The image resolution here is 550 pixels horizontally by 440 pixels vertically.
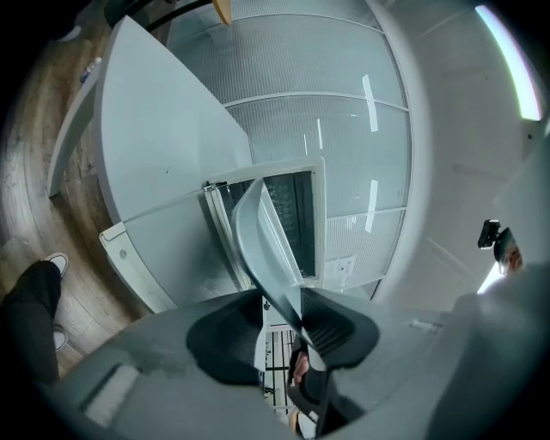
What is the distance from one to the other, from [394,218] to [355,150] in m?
0.915

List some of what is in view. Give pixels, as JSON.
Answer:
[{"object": "tray", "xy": [262, 241]}, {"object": "oven door", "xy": [277, 230]}]

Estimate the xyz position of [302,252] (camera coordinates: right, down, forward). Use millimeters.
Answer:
(96, 118, 497)

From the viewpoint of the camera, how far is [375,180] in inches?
40.33

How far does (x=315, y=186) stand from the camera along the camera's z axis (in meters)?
0.272

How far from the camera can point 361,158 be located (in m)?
0.953

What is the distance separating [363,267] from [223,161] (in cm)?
181.4

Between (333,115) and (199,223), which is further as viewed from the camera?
(333,115)

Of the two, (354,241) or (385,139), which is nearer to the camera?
(385,139)

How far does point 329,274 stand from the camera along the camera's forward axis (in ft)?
4.736

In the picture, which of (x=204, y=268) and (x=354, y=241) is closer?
(x=204, y=268)

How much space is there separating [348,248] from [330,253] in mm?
214

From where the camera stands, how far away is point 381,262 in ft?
4.673

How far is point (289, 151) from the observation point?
939 millimetres

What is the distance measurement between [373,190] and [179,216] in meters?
1.418

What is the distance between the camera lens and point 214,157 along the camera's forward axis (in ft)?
1.074

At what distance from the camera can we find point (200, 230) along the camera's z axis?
241 millimetres

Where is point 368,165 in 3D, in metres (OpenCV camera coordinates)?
(0.805, -0.512, 0.974)
